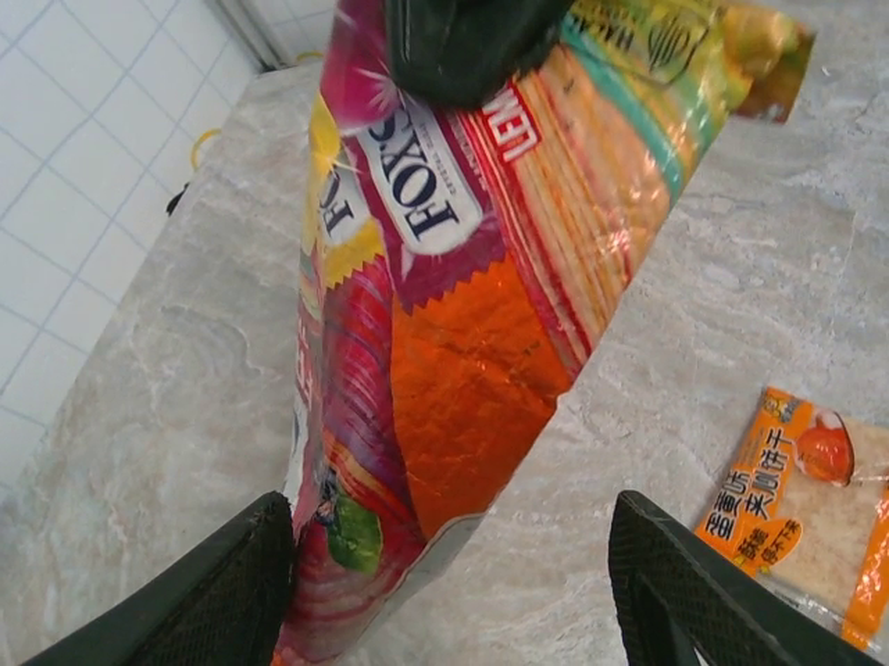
Operator: If you sort the small orange packet located at 798,486 and the red-yellow packet located at 457,321 by negative x ascending, which is at index 0, the small orange packet located at 798,486 or the red-yellow packet located at 457,321?
Robot: the small orange packet
Operator: To move the small orange packet located at 798,486 farther from the middle of the picture, which way would it have to go, right or left?
Robot: right
